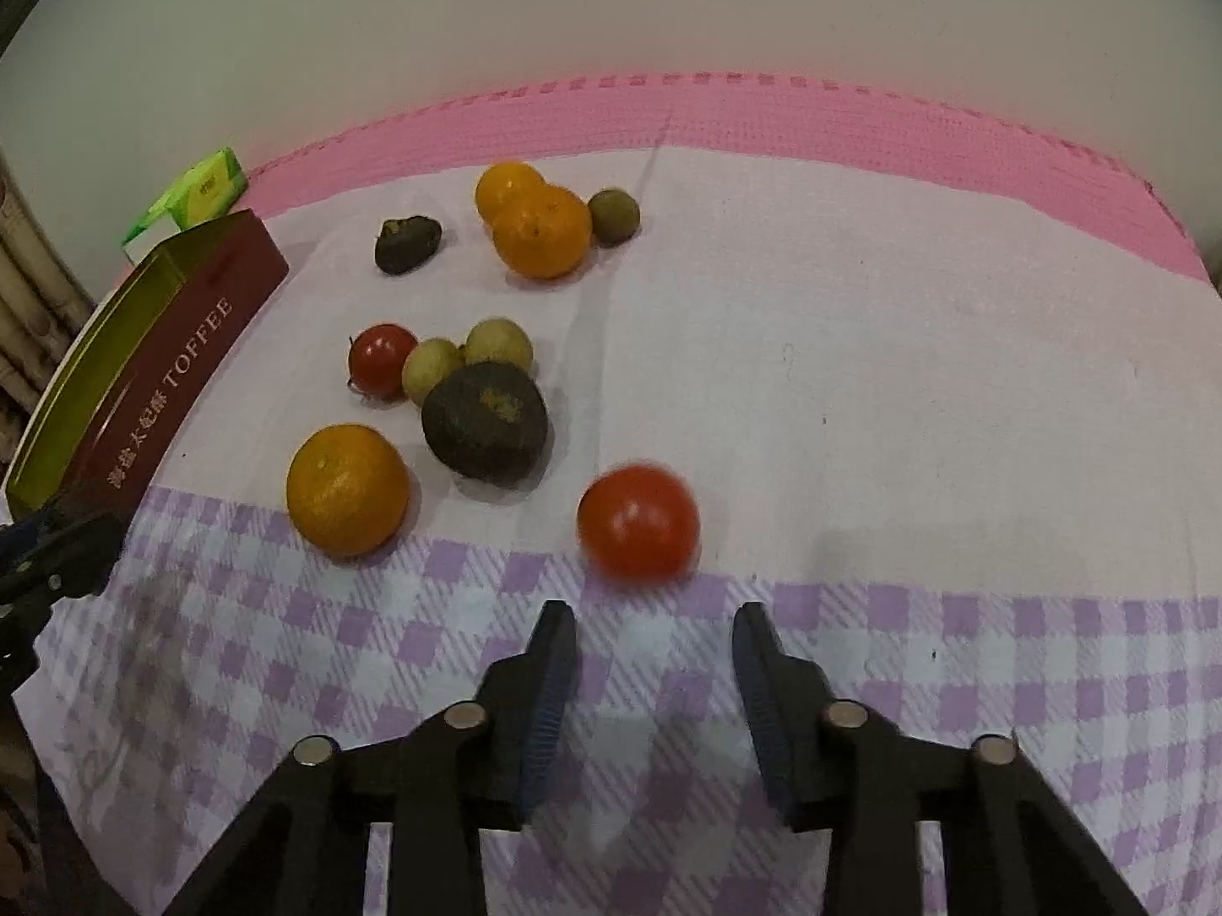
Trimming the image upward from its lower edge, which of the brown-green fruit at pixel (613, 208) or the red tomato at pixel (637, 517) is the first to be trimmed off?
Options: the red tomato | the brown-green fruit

the red tomato

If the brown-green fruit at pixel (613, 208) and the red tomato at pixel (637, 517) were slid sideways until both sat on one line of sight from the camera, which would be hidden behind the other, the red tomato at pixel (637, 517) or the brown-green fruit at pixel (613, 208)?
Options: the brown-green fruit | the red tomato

the brown-green fruit

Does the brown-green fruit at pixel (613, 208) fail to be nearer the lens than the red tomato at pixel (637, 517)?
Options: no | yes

yes

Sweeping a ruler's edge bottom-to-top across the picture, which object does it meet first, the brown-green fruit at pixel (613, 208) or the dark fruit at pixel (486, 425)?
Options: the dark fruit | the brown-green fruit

the dark fruit

